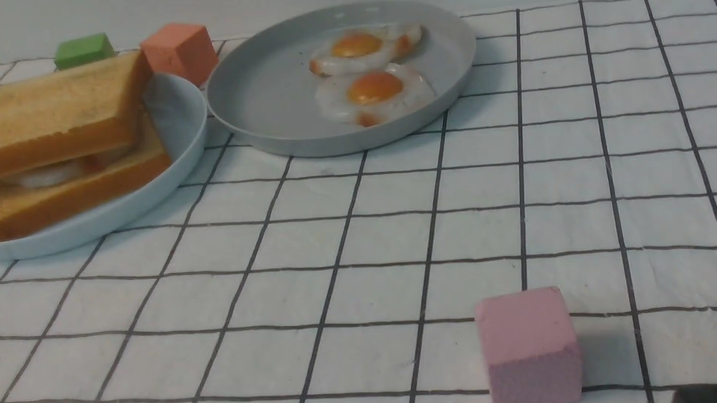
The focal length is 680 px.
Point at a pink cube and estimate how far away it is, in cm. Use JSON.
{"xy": [524, 323], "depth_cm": 25.8}
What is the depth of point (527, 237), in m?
0.345
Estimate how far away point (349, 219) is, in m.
0.376
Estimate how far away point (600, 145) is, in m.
0.393
